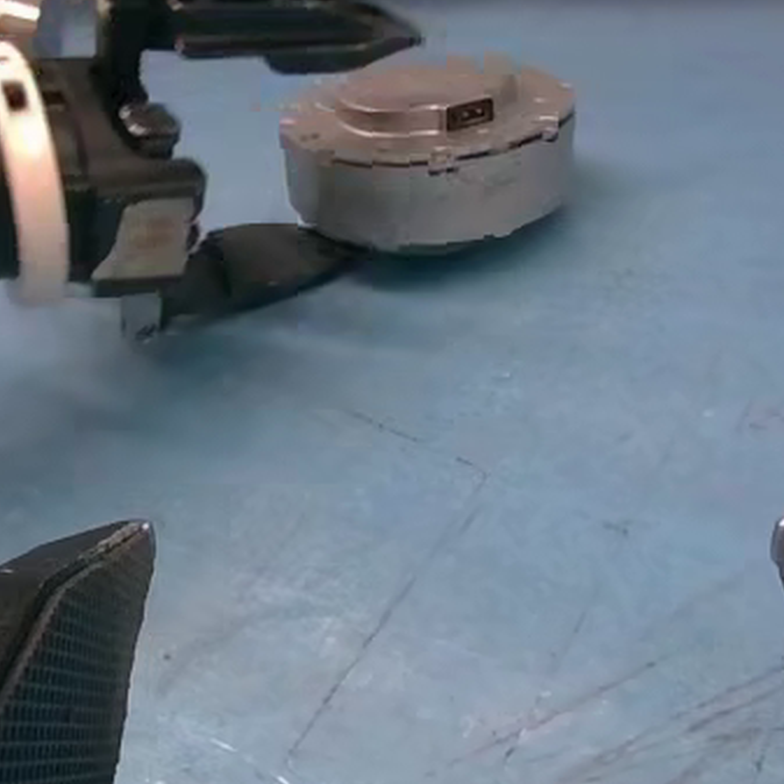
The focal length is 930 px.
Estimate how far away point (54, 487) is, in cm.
24.5
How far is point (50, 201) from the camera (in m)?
0.214
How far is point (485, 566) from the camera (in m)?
0.195
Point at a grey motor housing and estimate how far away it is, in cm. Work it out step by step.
Pixel: (447, 154)
Edge pixels: (284, 154), (573, 154)
Apparent size = 573 - 284 = 289 px
Actual size ≈ 8.9 cm
Distance = focal length * actual size / apparent size = 930 * 8.9 / 289 = 28.6 cm
